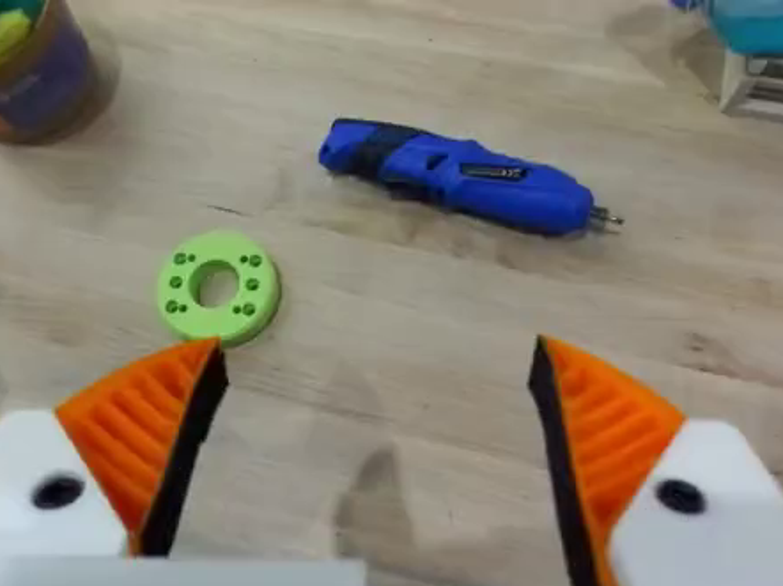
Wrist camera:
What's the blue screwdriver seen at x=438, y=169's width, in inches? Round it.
2 in
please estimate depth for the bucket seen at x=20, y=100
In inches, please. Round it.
20 in
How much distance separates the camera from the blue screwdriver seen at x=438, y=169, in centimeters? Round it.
47 cm
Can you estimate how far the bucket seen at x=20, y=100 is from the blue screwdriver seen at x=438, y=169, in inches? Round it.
13 in
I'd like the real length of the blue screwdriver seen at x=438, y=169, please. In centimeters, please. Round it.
23 cm
